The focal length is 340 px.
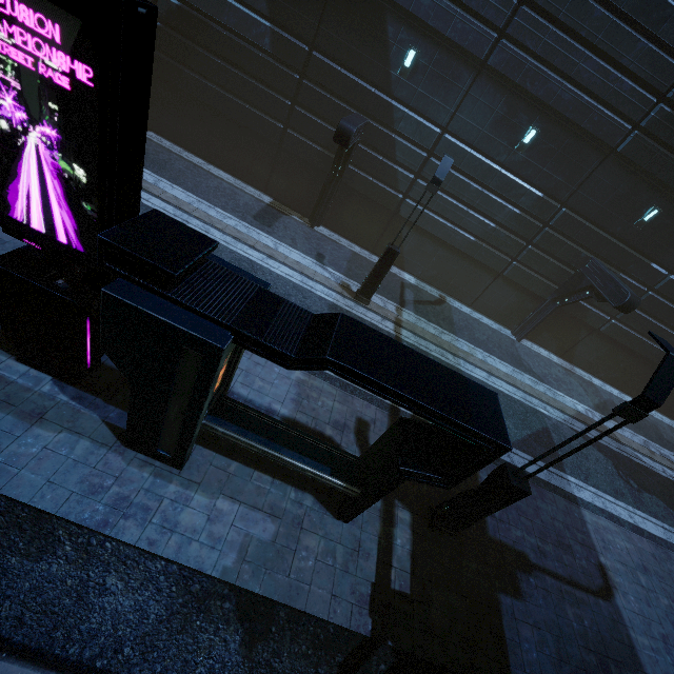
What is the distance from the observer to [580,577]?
860cm

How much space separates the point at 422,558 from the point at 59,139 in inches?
359

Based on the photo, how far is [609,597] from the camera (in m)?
8.55

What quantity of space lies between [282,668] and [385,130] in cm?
1651

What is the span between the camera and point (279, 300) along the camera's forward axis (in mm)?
5172

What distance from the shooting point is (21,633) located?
478 centimetres

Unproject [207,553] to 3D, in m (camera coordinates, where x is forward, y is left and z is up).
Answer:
(5.52, 2.11, -3.54)

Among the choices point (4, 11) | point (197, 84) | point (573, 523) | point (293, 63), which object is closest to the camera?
point (4, 11)

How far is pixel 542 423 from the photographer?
13.0m

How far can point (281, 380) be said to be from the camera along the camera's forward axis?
8742mm

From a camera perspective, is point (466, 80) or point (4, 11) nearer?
point (4, 11)

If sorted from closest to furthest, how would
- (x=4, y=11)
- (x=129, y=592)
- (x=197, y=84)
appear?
(x=4, y=11) → (x=129, y=592) → (x=197, y=84)

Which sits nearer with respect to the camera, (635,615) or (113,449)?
(113,449)

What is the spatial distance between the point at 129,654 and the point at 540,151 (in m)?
18.6

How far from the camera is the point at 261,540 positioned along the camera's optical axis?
19.7 ft

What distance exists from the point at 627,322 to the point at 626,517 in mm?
9869

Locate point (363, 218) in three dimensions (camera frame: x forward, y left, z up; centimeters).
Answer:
(1627, -130, 572)

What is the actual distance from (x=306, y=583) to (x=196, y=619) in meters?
1.80

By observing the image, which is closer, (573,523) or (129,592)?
(129,592)

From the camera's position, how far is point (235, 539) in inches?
229

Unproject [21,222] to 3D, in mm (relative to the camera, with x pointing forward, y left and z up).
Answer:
(4613, 4318, 1564)

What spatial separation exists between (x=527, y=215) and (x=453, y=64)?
21.8 ft

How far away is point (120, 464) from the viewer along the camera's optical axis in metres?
5.84
